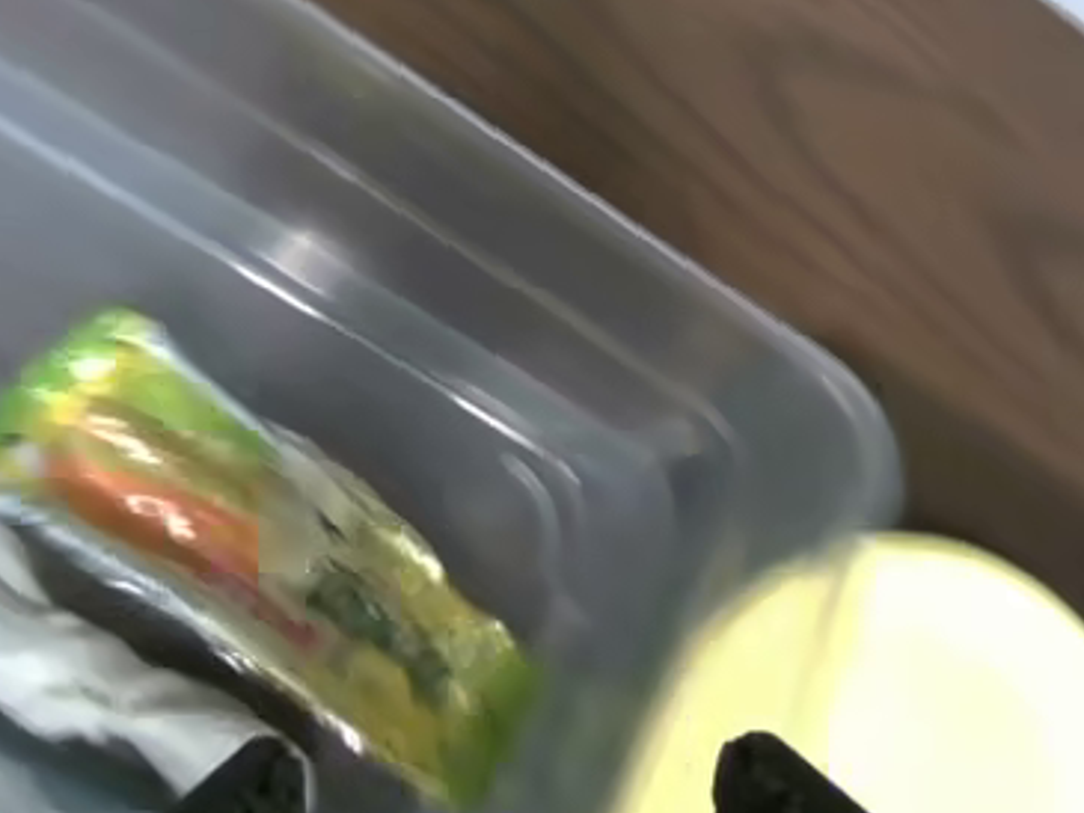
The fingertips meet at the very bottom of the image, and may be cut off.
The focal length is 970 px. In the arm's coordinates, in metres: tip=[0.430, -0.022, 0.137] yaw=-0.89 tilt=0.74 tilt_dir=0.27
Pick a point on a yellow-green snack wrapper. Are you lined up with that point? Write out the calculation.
Yellow-green snack wrapper: at (245, 544)
Going straight down, the gripper lands at: (294, 709)
Error right in the picture ≈ -0.014 m
Error up in the picture ≈ 0.036 m
Picture right, in the arm's axes = (cos(yaw), sin(yaw)) = (cos(-0.89), sin(-0.89)) = (0.629, -0.777)
Picture up, in the arm's axes = (-sin(yaw), cos(yaw)) = (0.777, 0.629)
Move = error right · picture right + error up · picture up = -0.014 · (0.629, -0.777) + 0.036 · (0.777, 0.629) = (0.019, 0.034) m
Goal = tip + move = (0.430, -0.022) + (0.019, 0.034) = (0.449, 0.012) m
Length of the move = √(0.019² + 0.034²) = 0.039 m
Lined up (within 0.02 m)? 0.039 ≥ 0.02, so no
